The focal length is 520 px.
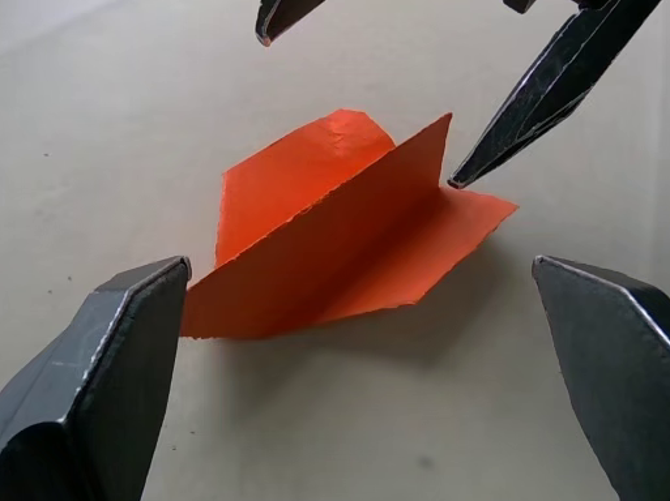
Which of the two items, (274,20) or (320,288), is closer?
(274,20)

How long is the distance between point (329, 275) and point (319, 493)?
6.9cm

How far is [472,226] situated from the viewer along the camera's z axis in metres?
0.199

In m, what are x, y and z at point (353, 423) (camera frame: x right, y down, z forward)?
(0.005, 0.052, 0.157)

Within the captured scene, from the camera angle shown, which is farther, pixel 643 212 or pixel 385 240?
pixel 643 212

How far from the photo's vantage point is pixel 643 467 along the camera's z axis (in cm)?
7.2

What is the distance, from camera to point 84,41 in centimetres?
23.4

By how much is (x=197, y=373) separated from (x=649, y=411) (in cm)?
12.0

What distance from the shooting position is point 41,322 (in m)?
0.152

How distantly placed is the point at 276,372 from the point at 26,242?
0.307ft

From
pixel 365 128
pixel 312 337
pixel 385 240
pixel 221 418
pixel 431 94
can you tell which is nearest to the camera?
pixel 221 418

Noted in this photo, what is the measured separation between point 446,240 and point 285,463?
0.098 metres

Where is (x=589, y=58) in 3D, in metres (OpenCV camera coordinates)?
(0.062, -0.047, 0.125)

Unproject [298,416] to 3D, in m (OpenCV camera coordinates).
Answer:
(-0.011, 0.049, 0.154)

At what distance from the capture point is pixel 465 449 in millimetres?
160

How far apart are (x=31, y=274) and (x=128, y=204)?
0.041 m

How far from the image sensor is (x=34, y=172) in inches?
7.28

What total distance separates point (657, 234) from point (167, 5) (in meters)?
0.269

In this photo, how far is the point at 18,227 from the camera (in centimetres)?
17.0

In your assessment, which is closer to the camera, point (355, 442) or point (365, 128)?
point (355, 442)

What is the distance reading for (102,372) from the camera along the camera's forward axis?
0.063 meters

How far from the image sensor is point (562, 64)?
0.126 meters

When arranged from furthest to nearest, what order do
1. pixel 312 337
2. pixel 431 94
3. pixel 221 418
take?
pixel 431 94
pixel 312 337
pixel 221 418
